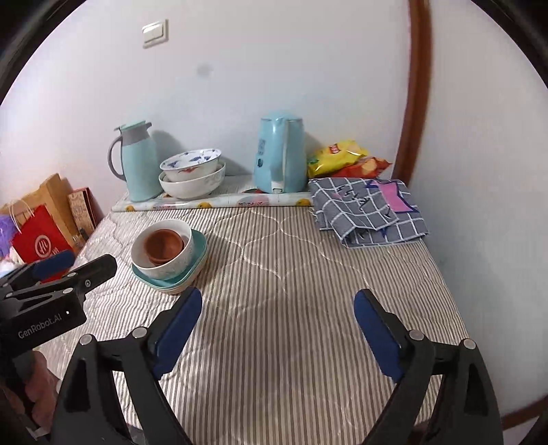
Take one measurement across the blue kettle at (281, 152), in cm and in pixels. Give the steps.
True size: about 12.2 cm
Opposite edges: (257, 152), (305, 152)
Size in the image = 305 - 257 = 48 px
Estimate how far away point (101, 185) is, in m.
0.64
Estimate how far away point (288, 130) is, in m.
0.45
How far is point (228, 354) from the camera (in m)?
0.26
